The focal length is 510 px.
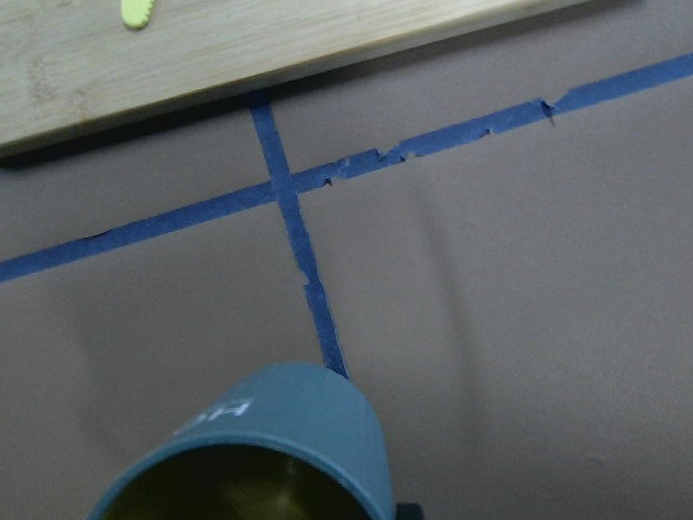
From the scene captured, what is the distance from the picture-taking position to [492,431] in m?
0.24

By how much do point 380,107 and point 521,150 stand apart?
68 millimetres

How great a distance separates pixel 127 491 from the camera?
14.4 centimetres

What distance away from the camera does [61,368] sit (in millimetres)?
251

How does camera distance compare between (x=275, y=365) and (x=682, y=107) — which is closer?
(x=275, y=365)

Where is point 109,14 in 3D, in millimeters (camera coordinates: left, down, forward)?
(106, -110, 228)

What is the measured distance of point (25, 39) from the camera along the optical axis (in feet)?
0.76

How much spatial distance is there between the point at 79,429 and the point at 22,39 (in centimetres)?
18.7

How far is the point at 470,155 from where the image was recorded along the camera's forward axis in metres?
0.23

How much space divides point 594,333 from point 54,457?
0.27m

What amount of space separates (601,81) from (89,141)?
0.24 m

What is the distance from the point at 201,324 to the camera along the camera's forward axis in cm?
24.6

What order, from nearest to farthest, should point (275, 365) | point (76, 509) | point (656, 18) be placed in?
point (275, 365) → point (656, 18) → point (76, 509)

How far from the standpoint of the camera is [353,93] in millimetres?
237

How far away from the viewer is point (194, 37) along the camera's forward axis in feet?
0.74

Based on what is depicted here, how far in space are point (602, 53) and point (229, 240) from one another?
191 millimetres

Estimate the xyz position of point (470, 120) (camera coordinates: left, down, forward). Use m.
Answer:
(-0.057, -0.064, 0.234)

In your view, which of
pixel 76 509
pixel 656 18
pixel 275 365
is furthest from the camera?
pixel 76 509

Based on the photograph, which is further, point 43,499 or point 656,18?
point 43,499

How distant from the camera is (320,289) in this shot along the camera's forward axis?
0.24 m

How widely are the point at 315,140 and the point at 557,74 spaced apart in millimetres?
114

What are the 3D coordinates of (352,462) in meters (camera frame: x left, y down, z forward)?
(-0.002, 0.053, 0.133)

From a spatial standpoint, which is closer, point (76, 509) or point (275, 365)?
point (275, 365)
